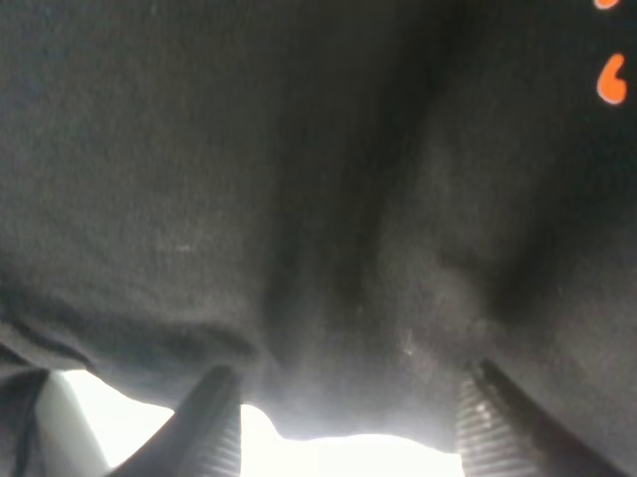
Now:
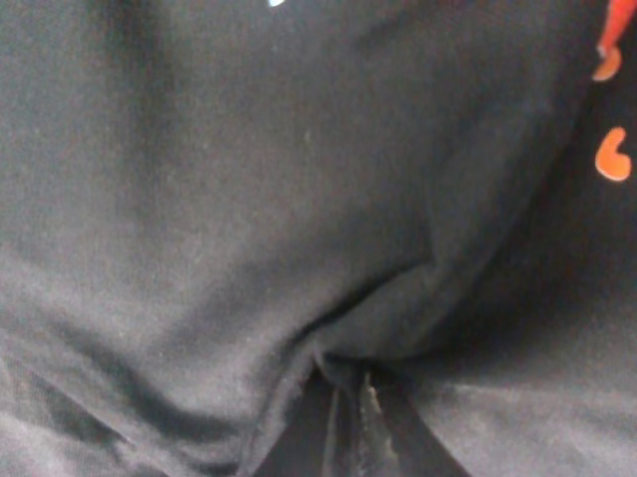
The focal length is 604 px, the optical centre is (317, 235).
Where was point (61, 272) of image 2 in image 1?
out of view
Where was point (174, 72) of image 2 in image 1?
out of view
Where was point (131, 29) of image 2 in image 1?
out of view
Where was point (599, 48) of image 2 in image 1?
out of view
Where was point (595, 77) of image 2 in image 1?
out of view
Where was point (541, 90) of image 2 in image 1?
out of view
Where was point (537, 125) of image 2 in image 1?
out of view
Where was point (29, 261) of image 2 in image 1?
out of view
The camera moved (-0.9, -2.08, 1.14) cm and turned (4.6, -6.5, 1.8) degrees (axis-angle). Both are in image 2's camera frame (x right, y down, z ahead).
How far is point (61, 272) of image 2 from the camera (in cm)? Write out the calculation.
Same point in image 1: out of view, so can't triangulate
Depth by eye ≈ 11.3 cm
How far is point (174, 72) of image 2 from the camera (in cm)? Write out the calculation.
Same point in image 1: out of view, so can't triangulate
Depth by eye ≈ 9.9 cm
